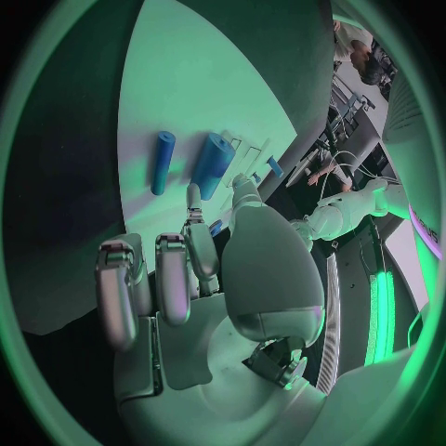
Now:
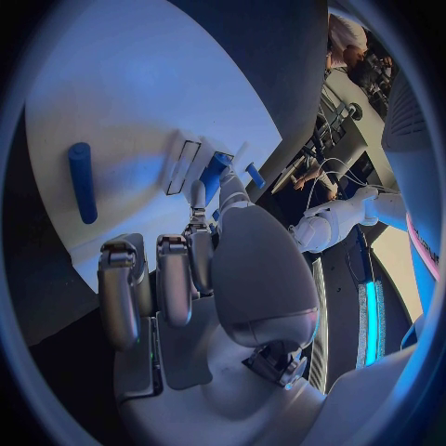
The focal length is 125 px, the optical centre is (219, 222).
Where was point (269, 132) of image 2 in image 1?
[286, 129]
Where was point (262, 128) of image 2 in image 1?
[281, 127]
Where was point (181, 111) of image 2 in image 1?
[230, 117]
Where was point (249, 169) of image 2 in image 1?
[269, 161]
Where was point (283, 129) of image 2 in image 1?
[298, 126]
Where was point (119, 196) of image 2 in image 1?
[177, 177]
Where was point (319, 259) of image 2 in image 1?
[333, 254]
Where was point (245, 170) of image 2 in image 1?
[266, 162]
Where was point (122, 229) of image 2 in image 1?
[171, 208]
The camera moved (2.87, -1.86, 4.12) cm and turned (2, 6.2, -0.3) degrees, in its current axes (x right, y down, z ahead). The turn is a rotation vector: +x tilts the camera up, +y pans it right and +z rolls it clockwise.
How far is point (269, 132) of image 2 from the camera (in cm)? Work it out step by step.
Same point in image 1: (286, 129)
Lens distortion: too large to triangulate
Depth by eye ≈ 20.3 cm
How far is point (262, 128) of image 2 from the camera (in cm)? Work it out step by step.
Same point in image 1: (281, 127)
Lens distortion: too large to triangulate
Depth by eye ≈ 17.7 cm
